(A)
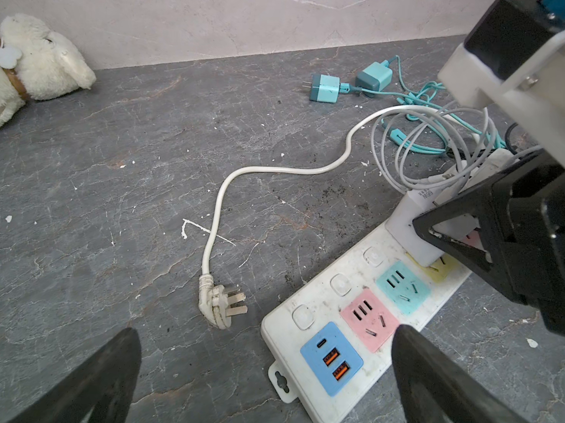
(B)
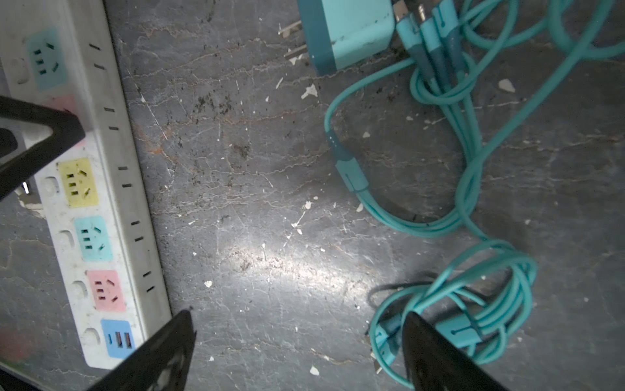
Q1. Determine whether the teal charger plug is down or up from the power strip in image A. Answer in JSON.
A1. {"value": "up"}

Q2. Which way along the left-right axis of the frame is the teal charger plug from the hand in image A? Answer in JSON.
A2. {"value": "right"}

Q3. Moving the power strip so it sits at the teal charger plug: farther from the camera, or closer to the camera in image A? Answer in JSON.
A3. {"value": "farther"}

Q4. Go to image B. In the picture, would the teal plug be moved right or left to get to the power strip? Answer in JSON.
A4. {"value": "left"}

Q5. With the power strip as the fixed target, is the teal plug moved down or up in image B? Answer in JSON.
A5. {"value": "down"}

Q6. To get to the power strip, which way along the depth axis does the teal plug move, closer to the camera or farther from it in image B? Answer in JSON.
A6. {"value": "farther"}

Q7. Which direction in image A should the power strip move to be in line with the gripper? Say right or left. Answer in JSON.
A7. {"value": "left"}

